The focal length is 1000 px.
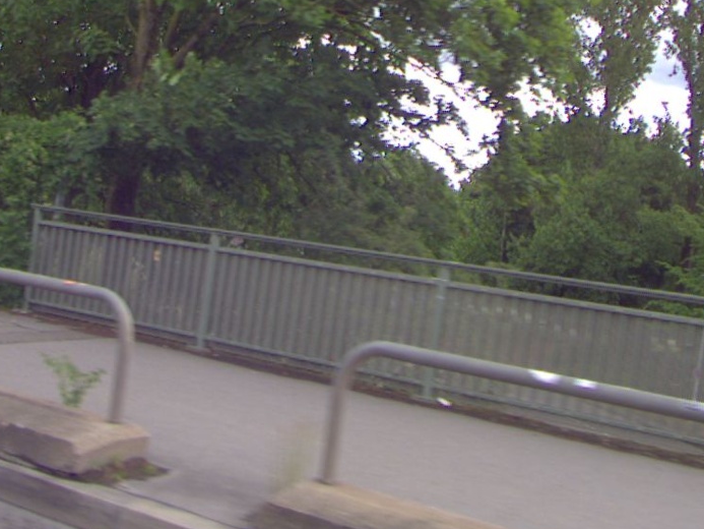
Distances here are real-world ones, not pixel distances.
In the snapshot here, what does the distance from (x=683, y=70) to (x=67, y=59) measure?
127 feet

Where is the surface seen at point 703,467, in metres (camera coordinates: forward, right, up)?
(7.85, 2.62, -1.47)

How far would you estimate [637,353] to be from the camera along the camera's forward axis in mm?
8261

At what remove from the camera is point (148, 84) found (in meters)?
12.8

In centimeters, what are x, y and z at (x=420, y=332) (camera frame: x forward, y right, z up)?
(911, 60, -58)

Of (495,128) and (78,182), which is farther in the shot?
(495,128)

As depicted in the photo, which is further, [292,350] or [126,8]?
[126,8]

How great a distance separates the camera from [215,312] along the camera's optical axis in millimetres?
10135

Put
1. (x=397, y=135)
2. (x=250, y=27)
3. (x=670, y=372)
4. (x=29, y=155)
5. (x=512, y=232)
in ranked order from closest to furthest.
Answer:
(x=670, y=372) < (x=29, y=155) < (x=250, y=27) < (x=397, y=135) < (x=512, y=232)

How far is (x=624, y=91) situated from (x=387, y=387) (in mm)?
50418

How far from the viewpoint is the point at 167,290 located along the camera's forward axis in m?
10.4

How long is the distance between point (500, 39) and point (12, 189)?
291 inches

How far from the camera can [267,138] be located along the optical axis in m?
11.5

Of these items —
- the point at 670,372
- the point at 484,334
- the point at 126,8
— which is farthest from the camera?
the point at 126,8

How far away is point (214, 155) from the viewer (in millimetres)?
11761

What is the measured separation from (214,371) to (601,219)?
44052 mm

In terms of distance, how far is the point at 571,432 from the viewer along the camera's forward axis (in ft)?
27.6

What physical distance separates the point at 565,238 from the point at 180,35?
36646mm

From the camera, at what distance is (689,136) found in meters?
51.1

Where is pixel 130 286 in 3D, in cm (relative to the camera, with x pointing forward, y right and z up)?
(1067, -240, -23)

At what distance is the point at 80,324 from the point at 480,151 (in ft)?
19.8

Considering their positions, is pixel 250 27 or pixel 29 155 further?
pixel 250 27

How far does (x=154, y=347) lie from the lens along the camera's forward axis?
10027mm
